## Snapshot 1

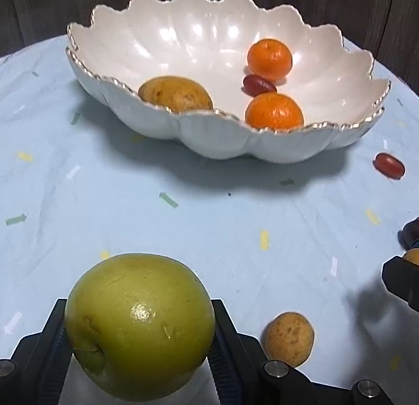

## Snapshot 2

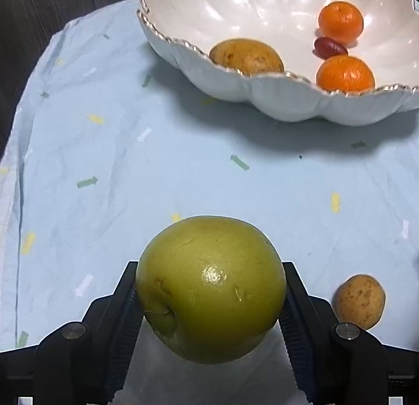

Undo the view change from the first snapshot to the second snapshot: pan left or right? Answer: right
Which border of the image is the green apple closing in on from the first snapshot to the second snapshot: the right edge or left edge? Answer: right edge
